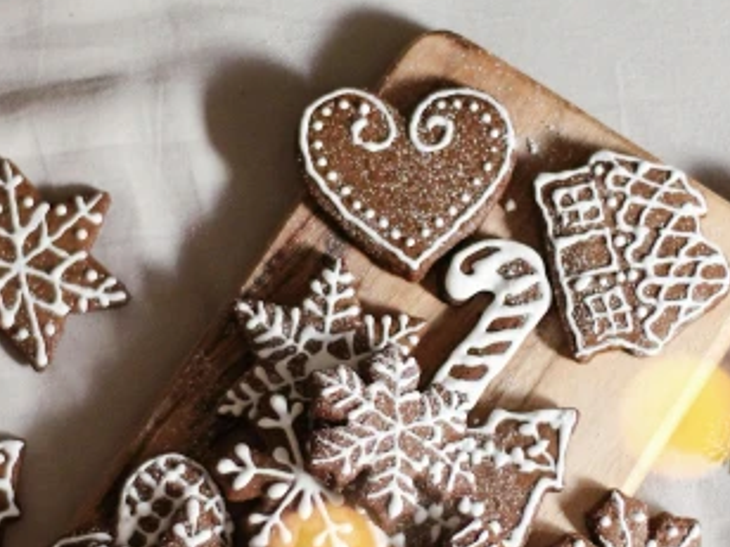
At what distance from the camera does the heart-shaped gingerbread cookie located at [406, 169] appear?
Answer: 71.0 centimetres.
Could you tell me how far apart the spot at pixel [690, 370] and the heart-shaped gingerbread cookie located at [406, 169] really are?
Answer: 11.6 centimetres.
From the camera, how far is the spot at pixel [228, 195]?
Answer: 73.5 centimetres.
Judging from the image, how far is the spot at pixel [337, 230] from the spot at pixel [634, 436]?
Answer: 12.0 centimetres.
Find the distance between the spot at pixel [634, 436] and the camera.
Answer: 71.7 centimetres.
How far from the camera would you say the spot at pixel [690, 370] is?
Answer: 72.0 centimetres.
Depth estimate for the spot at pixel [337, 230], please.
Answer: 71.6 centimetres.
